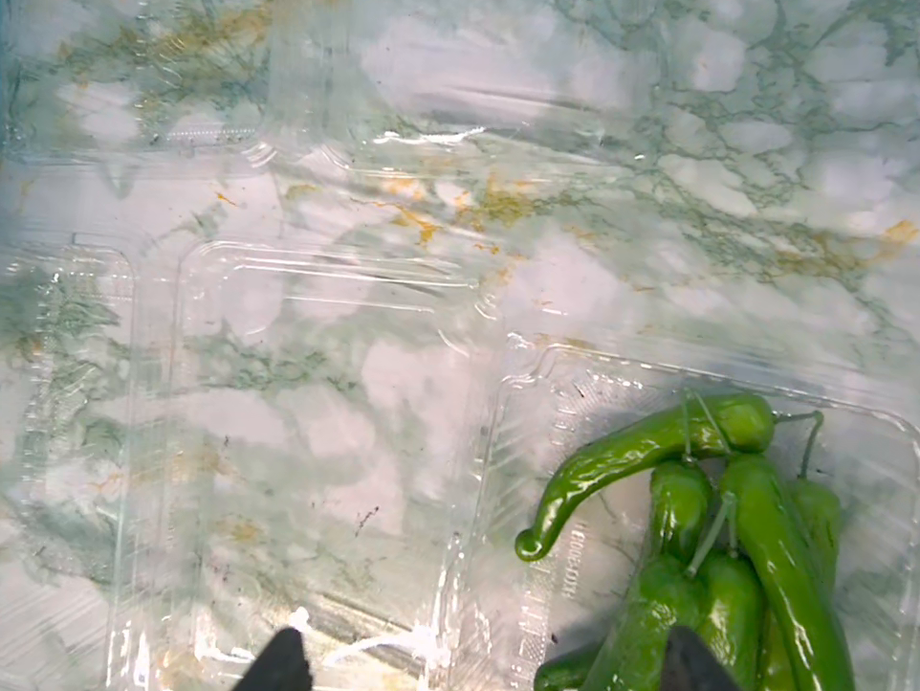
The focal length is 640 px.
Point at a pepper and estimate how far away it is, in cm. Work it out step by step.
Position in the image: (689, 428)
Endpoints: (535, 515), (766, 402)
Apparent size = √((766 − 535)² + (515 − 402)²) = 257 px
True size ≈ 8.7 cm
Distance = focal length × true size / apparent size = 640 × 8.7 / 257 = 21.7 cm
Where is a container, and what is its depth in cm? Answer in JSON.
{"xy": [593, 380], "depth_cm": 24.4}
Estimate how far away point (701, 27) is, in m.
0.241
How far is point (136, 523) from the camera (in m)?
0.292
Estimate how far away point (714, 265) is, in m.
0.236
